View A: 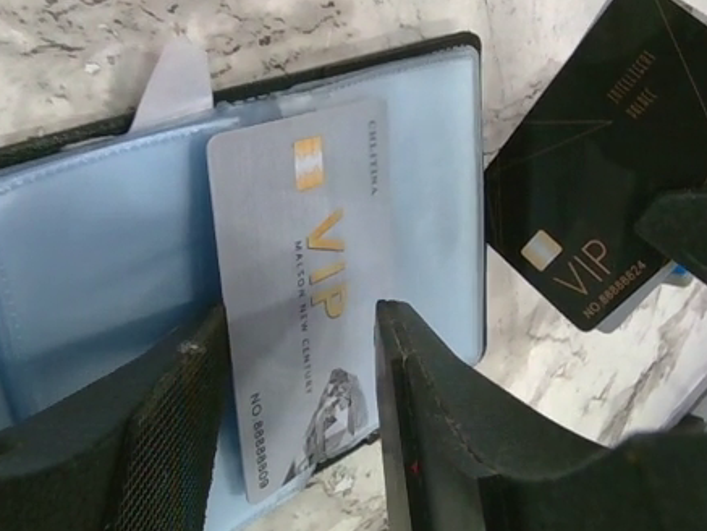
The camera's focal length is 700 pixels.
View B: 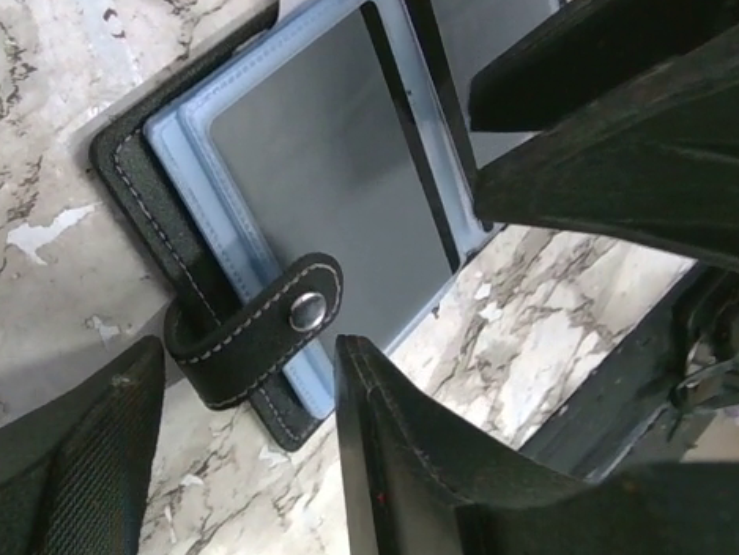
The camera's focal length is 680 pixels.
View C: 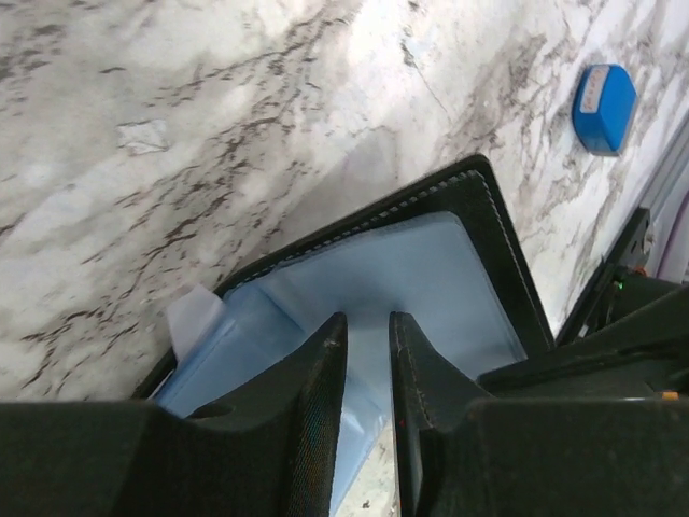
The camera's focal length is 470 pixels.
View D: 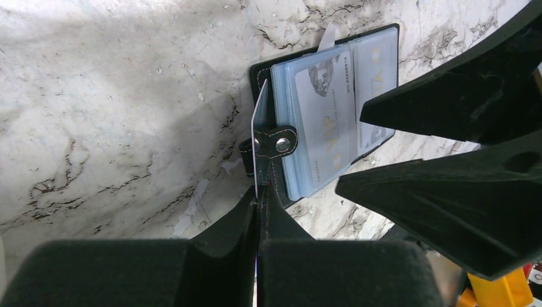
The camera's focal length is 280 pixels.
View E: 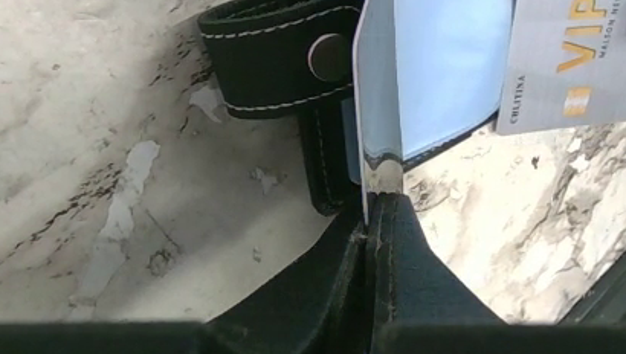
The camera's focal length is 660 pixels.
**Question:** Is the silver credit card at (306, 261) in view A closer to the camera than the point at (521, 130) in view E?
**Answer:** Yes.

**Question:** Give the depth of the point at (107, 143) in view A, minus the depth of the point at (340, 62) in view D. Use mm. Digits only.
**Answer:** -66

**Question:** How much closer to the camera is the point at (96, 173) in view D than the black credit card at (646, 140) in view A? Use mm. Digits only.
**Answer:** 52

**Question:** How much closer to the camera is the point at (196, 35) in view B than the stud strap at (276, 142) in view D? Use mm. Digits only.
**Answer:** 30

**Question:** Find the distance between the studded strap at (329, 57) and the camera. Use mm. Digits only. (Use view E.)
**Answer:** 137

